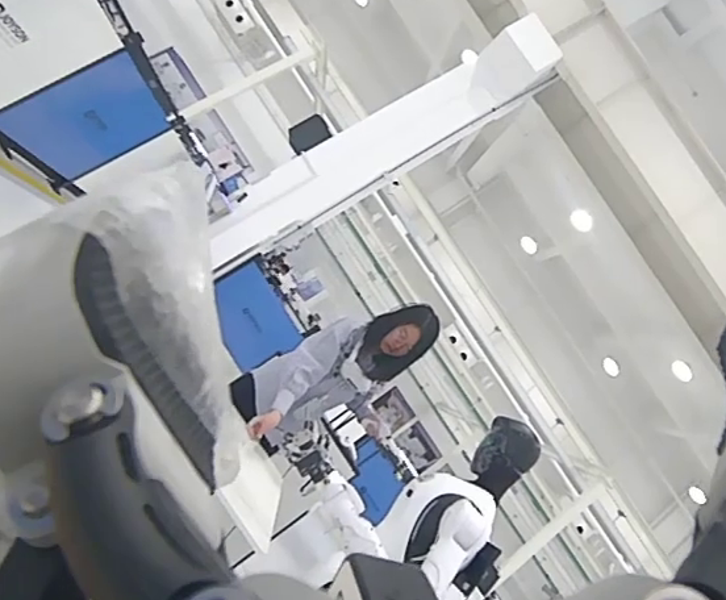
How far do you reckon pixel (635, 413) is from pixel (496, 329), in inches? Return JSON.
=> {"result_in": 77.3}
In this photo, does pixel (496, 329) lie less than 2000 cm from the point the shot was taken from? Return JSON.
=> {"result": true}
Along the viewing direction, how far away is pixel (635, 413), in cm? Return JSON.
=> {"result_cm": 750.3}
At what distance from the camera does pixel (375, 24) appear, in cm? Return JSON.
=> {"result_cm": 694.4}
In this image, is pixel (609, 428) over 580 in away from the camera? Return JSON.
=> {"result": false}
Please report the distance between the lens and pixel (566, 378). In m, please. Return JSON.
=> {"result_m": 7.812}
